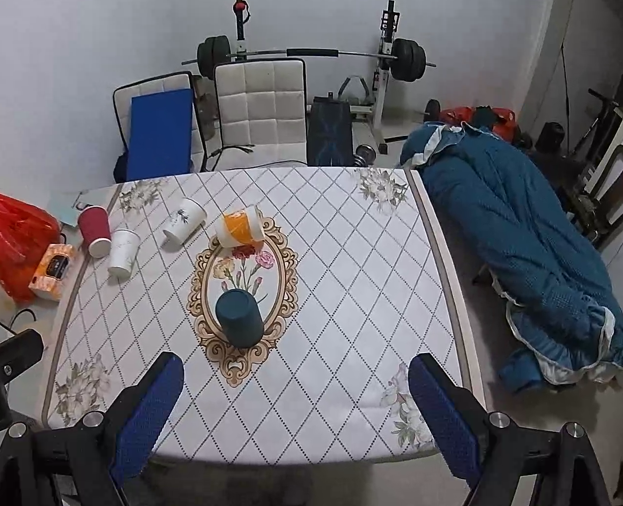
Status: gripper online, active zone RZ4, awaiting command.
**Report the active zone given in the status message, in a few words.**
Active zone RZ4

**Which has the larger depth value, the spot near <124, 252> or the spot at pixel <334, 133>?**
spot at pixel <334, 133>

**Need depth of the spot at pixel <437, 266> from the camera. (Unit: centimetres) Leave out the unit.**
60.8

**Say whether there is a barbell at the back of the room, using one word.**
Yes

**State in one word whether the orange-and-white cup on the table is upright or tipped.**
Tipped

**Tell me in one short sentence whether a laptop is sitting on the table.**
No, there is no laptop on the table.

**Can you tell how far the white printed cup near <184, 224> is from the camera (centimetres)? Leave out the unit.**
61.2

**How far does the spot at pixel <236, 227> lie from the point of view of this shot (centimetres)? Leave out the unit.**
57.5

